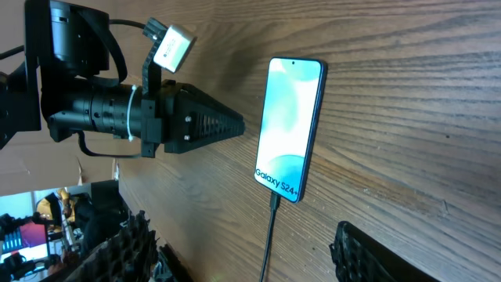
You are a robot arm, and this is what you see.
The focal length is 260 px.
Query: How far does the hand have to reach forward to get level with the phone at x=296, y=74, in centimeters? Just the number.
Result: 20.2
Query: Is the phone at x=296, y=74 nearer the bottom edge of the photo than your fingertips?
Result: No.
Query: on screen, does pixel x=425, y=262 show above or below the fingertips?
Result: Below.
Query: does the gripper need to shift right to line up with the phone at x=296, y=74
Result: Yes.
